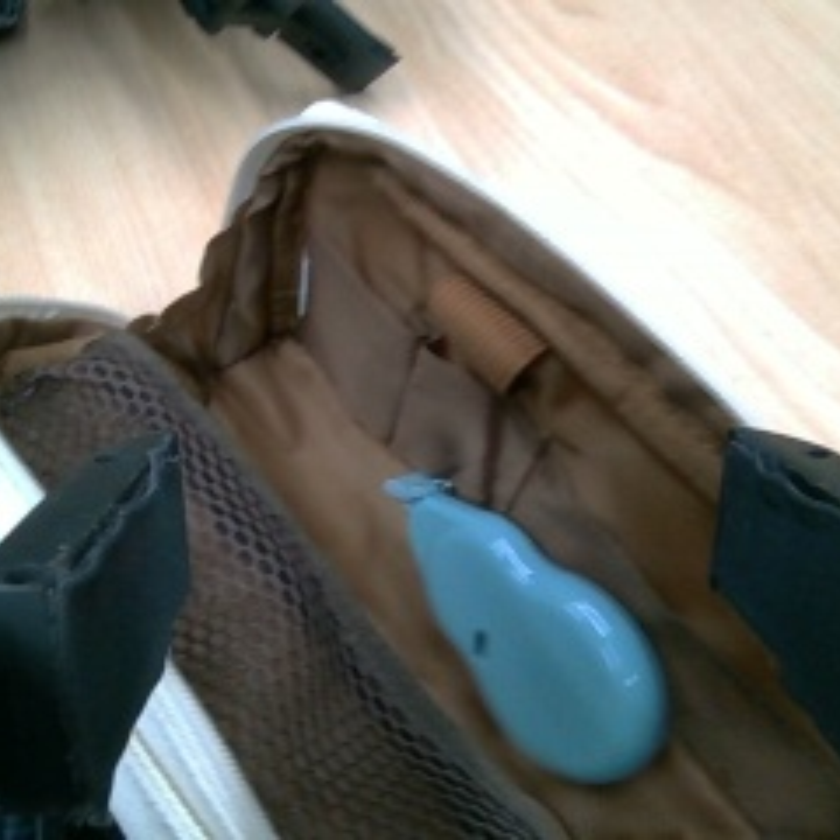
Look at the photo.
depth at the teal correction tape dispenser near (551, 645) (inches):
6.9
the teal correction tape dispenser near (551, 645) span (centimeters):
7.2
